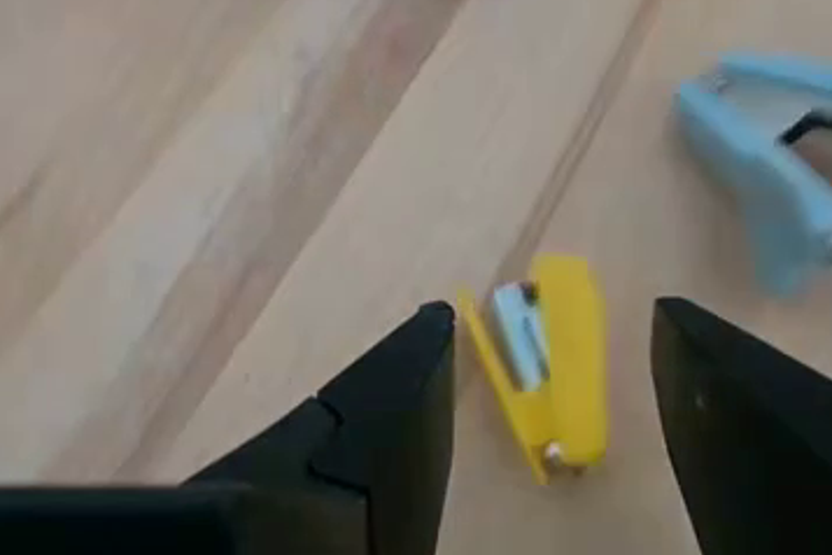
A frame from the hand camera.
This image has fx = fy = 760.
1. Measure the gap from the fingertips to the stapler at (x=544, y=357). Reply in plain English.
Measured at the fingertips, my distance to the stapler at (x=544, y=357) is 27 mm.
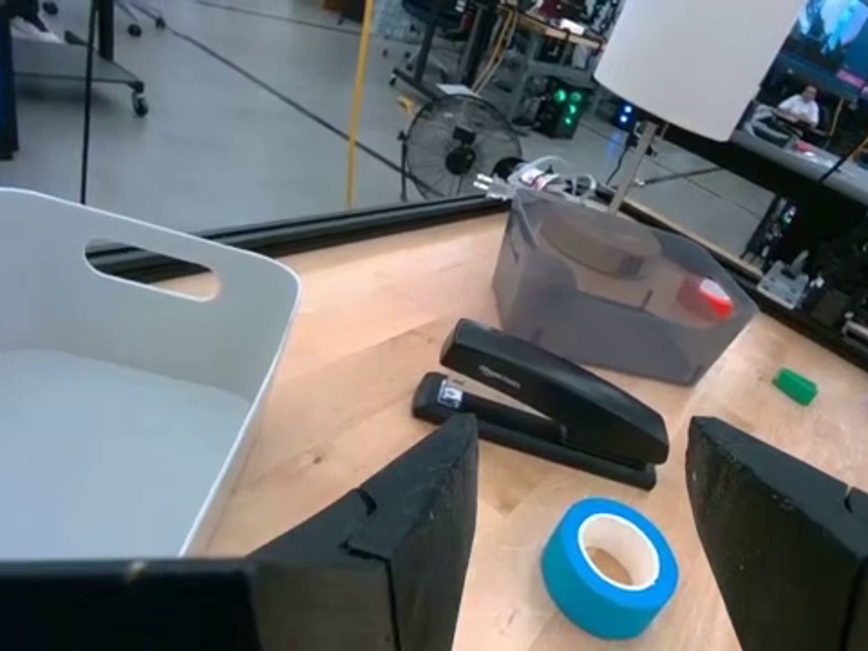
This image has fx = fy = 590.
2. Measure the gap from the fingertips to the black stapler at (x=547, y=407). Reply in plain English.
Measured at the fingertips, my distance to the black stapler at (x=547, y=407) is 229 mm.
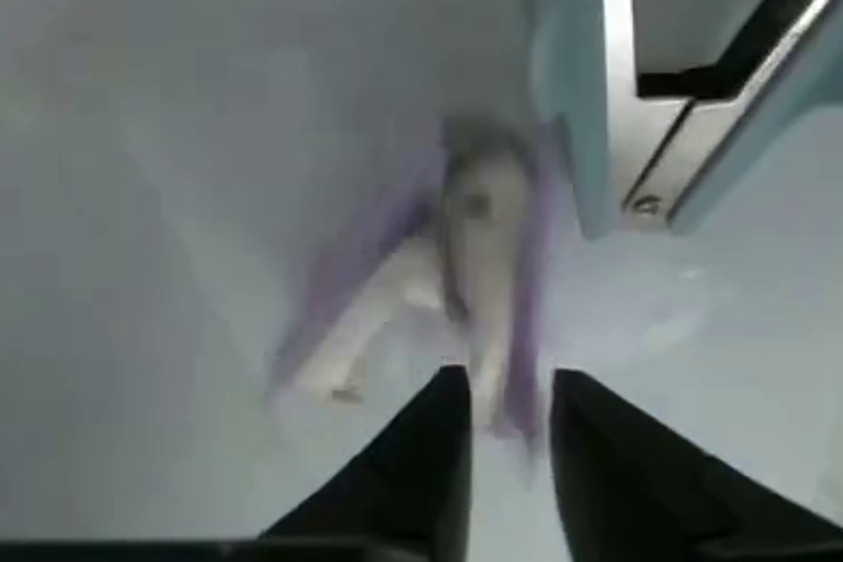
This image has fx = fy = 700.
3. Measure the gap from the fingertips to the small pale purple-and-white stapler remover at (x=436, y=284). Reply in plain English.
Measured at the fingertips, my distance to the small pale purple-and-white stapler remover at (x=436, y=284) is 29 mm.
